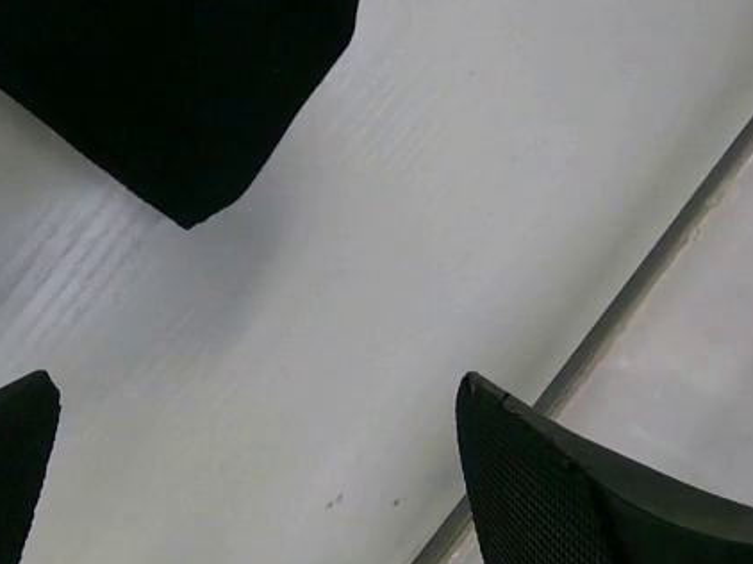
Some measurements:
Q: Is the garment at (163,11) less than 20 centimetres from the gripper's fingertips? (yes/no)
A: yes
